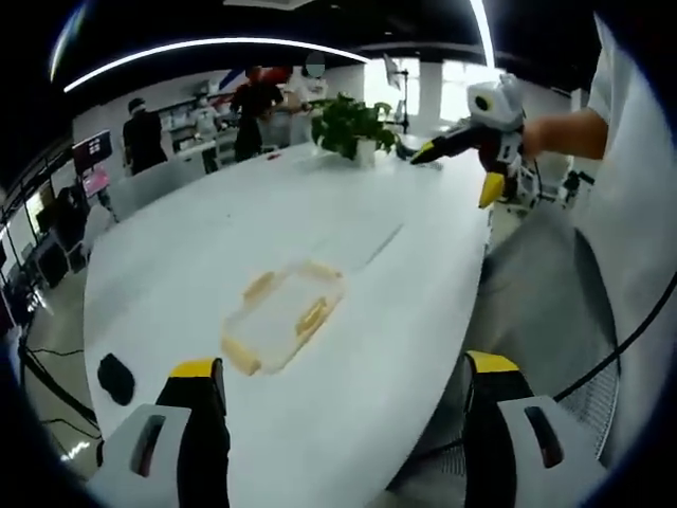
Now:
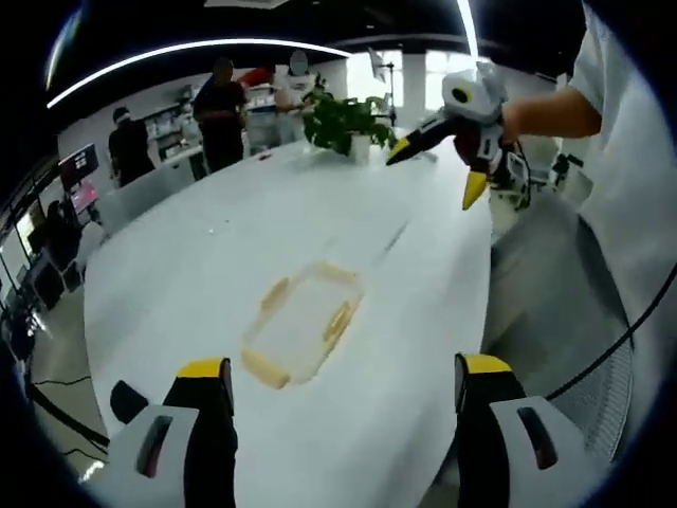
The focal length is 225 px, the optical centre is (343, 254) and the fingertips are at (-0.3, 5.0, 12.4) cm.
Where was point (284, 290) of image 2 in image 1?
[267, 284]
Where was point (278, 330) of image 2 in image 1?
[258, 321]
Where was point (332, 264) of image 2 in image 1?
[318, 262]
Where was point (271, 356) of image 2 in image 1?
[249, 345]
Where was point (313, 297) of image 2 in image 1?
[295, 293]
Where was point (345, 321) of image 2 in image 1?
[321, 317]
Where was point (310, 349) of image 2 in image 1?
[285, 341]
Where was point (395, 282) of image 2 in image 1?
[378, 283]
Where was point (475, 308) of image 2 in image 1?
[459, 315]
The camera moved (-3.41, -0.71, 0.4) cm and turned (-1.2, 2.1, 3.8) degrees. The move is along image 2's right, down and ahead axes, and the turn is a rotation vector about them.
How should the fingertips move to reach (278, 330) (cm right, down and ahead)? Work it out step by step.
Match in image 1: (258, 321)
Lens distortion: too large to triangulate
Depth by eye ≈ 27.8 cm
Right of the camera ≈ -8.7 cm
Down from the camera ≈ 10.1 cm
From the fingertips = (right, down, depth) − fingertips = (-8.7, 10.1, 27.8) − (-0.3, 5.0, 12.4) = (-8.4, 5.1, 15.4) cm
Would closing now pinch that exact spot? no
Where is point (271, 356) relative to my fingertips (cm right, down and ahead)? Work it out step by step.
Match in image 1: (249, 345)
Lens distortion: too large to triangulate
Depth by eye ≈ 24.6 cm
Right of the camera ≈ -8.9 cm
Down from the camera ≈ 12.6 cm
From the fingertips = (right, down, depth) − fingertips = (-8.9, 12.6, 24.6) − (-0.3, 5.0, 12.4) = (-8.6, 7.6, 12.2) cm
Would closing now pinch that exact spot? no
